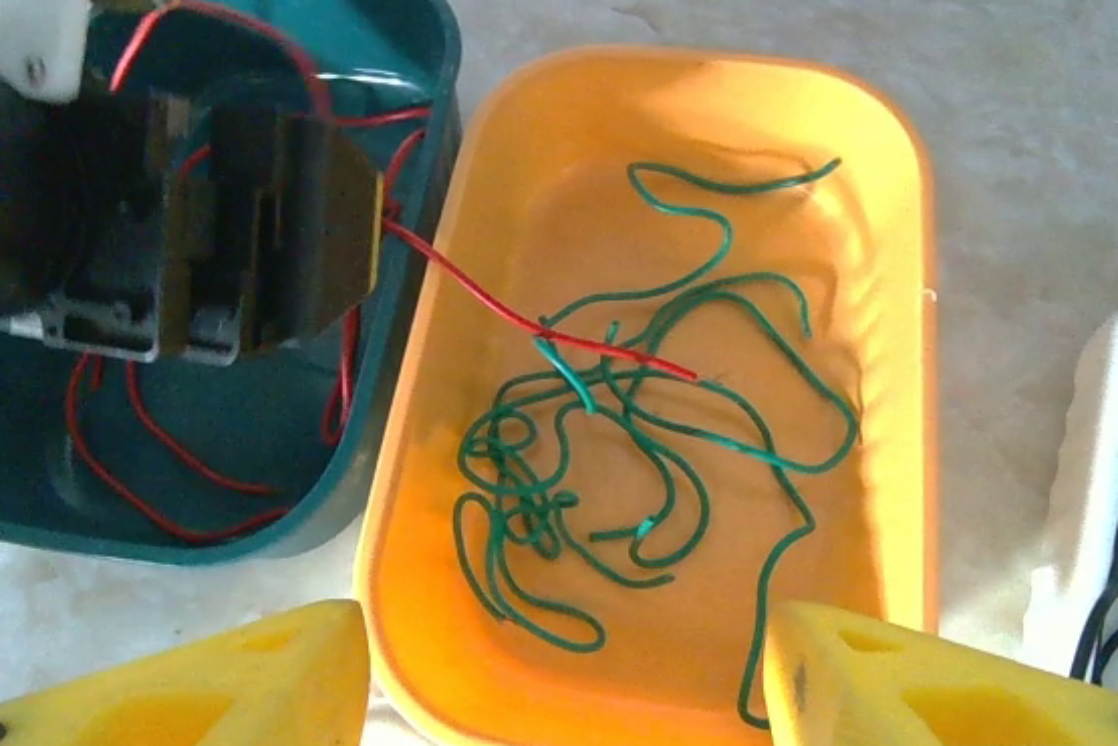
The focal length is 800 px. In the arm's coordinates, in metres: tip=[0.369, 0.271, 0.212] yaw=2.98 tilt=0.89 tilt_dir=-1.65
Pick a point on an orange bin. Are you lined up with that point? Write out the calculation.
Orange bin: at (887, 111)
Spot straight below the gripper: (620, 684)
Offset right in the picture: about 0.102 m
Offset up in the picture: about 0.182 m
Picture right, in the arm's axes = (cos(yaw), sin(yaw)) = (cos(2.98), sin(2.98)) = (-0.987, 0.161)
Picture up, in the arm's axes = (-sin(yaw), cos(yaw)) = (-0.161, -0.987)
Move = offset right * picture right + offset up * picture up = 0.102 * (-0.987, 0.161) + 0.182 * (-0.161, -0.987) = (-0.130, -0.163) m
Goal = tip + move = (0.369, 0.271) + (-0.130, -0.163) = (0.239, 0.108) m
Length of the move = sqrt((-0.130)^2 + (-0.163)^2) = 0.208 m
Lined up (within 0.02 m)? 0.208 >= 0.02, so no
